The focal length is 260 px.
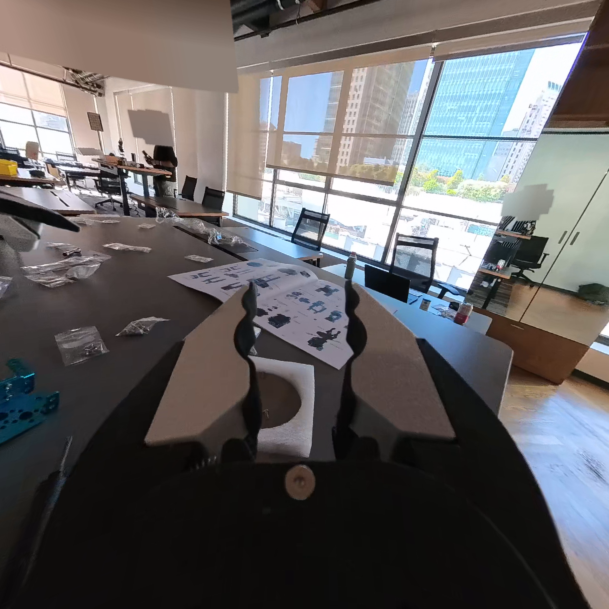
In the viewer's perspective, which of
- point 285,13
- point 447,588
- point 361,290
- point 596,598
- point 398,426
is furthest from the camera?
point 285,13

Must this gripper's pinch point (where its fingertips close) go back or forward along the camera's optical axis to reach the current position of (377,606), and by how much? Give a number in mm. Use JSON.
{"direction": "back", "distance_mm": 116}

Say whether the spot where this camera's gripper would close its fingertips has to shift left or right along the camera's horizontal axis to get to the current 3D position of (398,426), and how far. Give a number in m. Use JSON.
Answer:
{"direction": "right", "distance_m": 0.025}

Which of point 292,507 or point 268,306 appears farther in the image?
point 268,306

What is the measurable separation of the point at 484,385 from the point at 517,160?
3.305 m

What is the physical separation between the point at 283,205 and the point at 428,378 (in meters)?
5.086

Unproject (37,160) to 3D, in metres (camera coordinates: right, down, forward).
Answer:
(-3.859, -2.082, 3.689)

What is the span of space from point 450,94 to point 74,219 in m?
3.650

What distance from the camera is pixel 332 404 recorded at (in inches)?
11.39

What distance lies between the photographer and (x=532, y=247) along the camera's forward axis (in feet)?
7.162

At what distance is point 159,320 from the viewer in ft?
1.232

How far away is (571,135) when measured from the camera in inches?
74.83

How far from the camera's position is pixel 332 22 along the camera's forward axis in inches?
122.35

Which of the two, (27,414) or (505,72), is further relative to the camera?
(505,72)

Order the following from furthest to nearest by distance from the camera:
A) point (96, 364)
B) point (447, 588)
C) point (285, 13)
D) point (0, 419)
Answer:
point (285, 13) → point (96, 364) → point (0, 419) → point (447, 588)

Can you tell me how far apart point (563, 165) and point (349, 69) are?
2856mm

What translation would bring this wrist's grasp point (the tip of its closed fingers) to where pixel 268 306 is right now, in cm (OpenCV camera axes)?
(-6.5, 1.8, 32.3)

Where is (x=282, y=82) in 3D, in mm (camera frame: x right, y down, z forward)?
(-356, -3534, 4064)

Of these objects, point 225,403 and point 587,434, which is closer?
point 225,403

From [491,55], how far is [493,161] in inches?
37.45

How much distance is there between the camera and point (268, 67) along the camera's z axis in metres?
3.889

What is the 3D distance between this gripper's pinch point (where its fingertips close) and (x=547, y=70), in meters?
3.699

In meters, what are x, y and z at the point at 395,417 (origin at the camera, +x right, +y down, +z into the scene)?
(0.024, 0.029, 0.066)

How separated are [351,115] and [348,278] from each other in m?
2.857

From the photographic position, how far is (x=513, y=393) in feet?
6.814

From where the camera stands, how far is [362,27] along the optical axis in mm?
2908

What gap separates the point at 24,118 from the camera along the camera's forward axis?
4.811 meters
